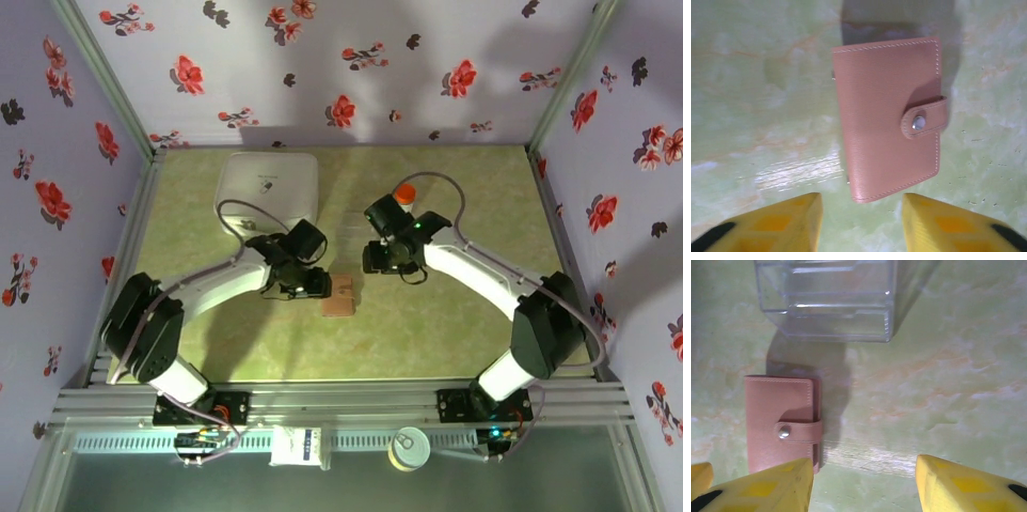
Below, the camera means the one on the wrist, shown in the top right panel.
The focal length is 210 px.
Does the direction the gripper faces take it within 0.6 inches of the round metal snap seen at 919,122?
Answer:
Nope
From the tips of the fingers, how far is it to the short strap seen at 930,115 (inches)?
Answer:
My estimate: 2.9 inches.
Is the gap between the fingertips and the small tan-pink leather-like card holder seen at 888,118 smaller than 3 inches?
Answer:
Yep
From the fingertips, how far forward (along the gripper axis) is the round metal snap seen at 919,122 (inches)?
Answer:
2.0 inches forward.
